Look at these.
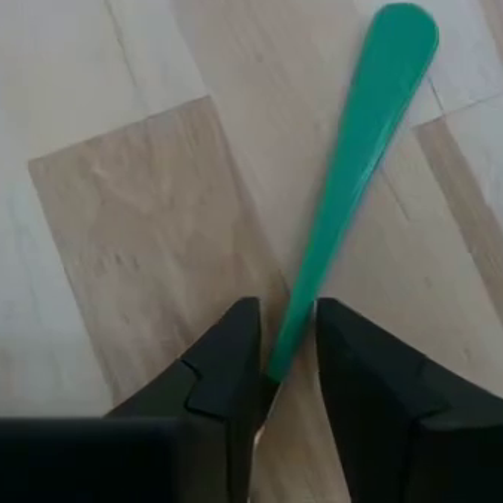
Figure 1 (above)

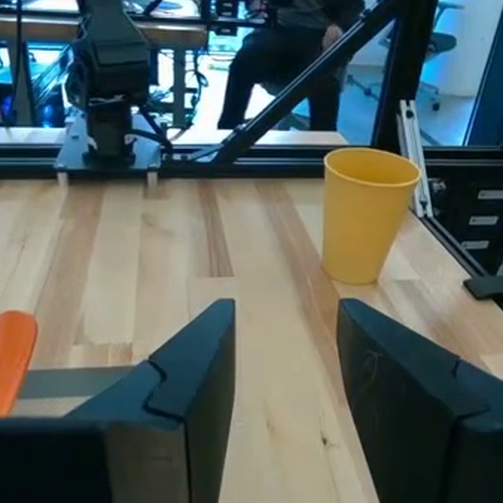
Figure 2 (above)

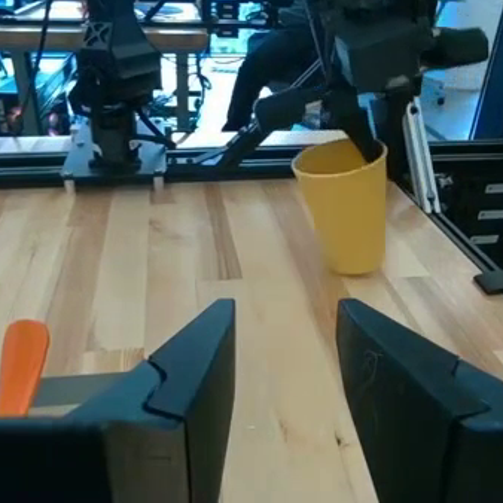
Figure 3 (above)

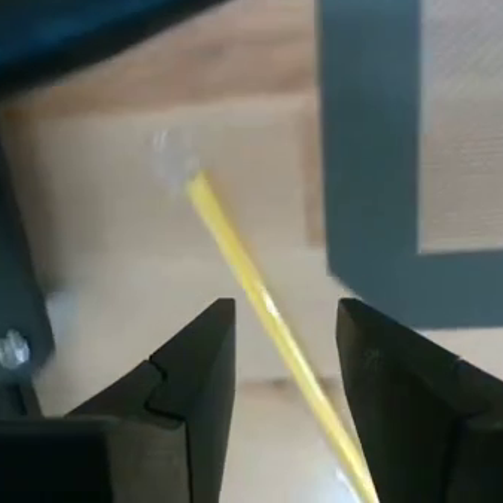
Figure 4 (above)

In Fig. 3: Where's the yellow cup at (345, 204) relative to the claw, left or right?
right
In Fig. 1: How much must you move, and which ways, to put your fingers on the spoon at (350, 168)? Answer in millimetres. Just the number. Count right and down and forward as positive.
+13, -34, +8
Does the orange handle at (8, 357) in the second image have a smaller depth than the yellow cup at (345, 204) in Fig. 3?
Yep.
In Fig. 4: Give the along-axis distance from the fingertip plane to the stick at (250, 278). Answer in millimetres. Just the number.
42
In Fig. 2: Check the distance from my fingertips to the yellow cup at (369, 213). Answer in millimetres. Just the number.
303
